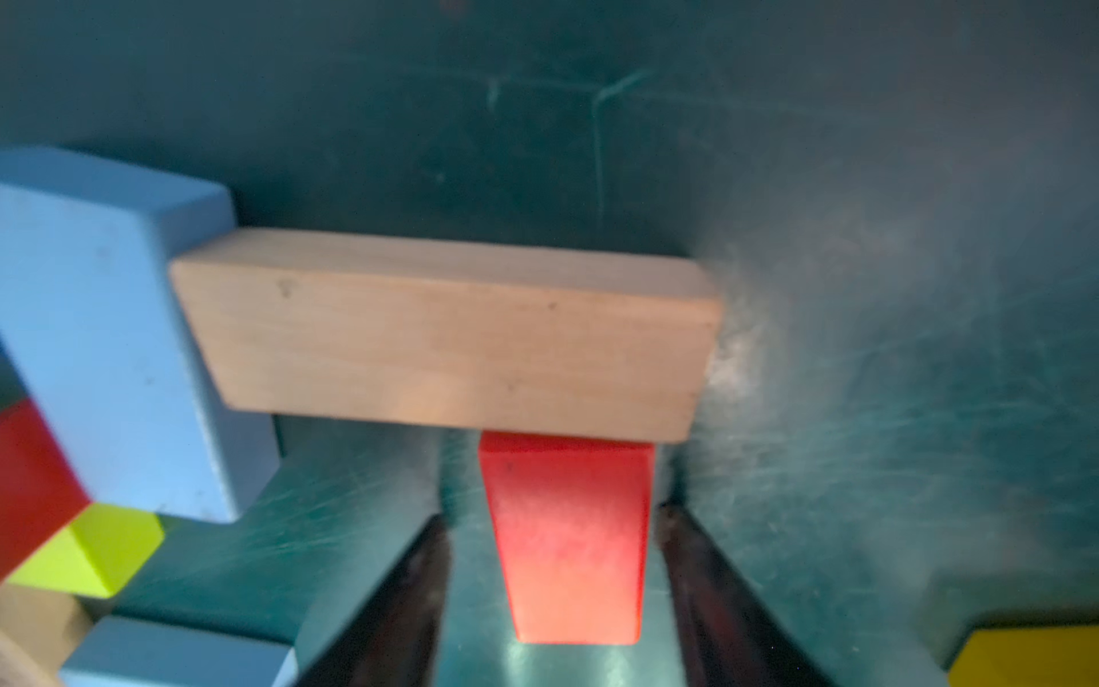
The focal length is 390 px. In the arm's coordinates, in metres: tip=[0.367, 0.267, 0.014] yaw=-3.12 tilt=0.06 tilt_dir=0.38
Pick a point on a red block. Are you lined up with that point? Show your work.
Red block: at (565, 535)
Spot straight below the gripper: (565, 558)
Gap right in the image ≈ -0.001 m
Gap up in the image ≈ 0.023 m
Image right, in the arm's axes = (cos(yaw), sin(yaw)) = (cos(-3.12), sin(-3.12)) = (-1.000, -0.022)
Image up, in the arm's axes = (-sin(yaw), cos(yaw)) = (0.022, -1.000)
Move = gap right · image right + gap up · image up = -0.001 · (-1.000, -0.022) + 0.023 · (0.022, -1.000) = (0.002, -0.023) m
New position = tip + move = (0.367, 0.267) + (0.002, -0.023) = (0.369, 0.244) m
Length of the move = √(0.002² + (-0.023)²) = 0.023 m
Lined up (within 0.02 m)? 0.023 ≥ 0.02, so no
